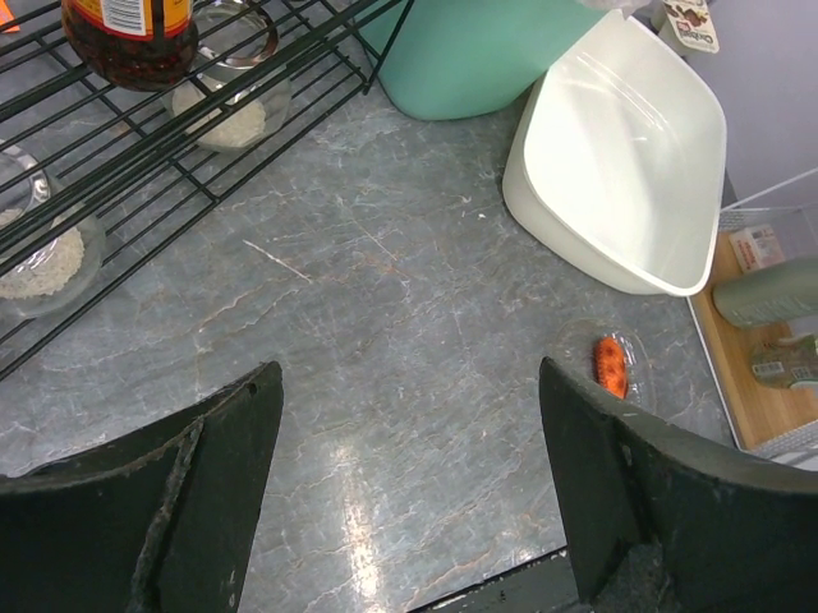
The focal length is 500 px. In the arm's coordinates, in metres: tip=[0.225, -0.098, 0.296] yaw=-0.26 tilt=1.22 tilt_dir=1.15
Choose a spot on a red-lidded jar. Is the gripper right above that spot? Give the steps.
Red-lidded jar: pixel (141, 44)
Spot straight below the gripper: (267, 435)
Error right in the picture ≈ -0.104 m
Error up in the picture ≈ 0.178 m
Picture right, in the arm's axes = (cos(yaw), sin(yaw)) = (cos(-0.26), sin(-0.26)) = (0.966, -0.257)
Picture up, in the arm's axes = (-sin(yaw), cos(yaw)) = (0.257, 0.966)
Move = error right × picture right + error up × picture up = -0.104 × (0.966, -0.257) + 0.178 × (0.257, 0.966) = (-0.055, 0.199) m
New position = tip + move = (0.225, -0.098) + (-0.055, 0.199) = (0.170, 0.101) m
Length of the move = √((-0.055)² + 0.199²) = 0.206 m
Lined up (within 0.02 m)? 0.206 ≥ 0.02, so no
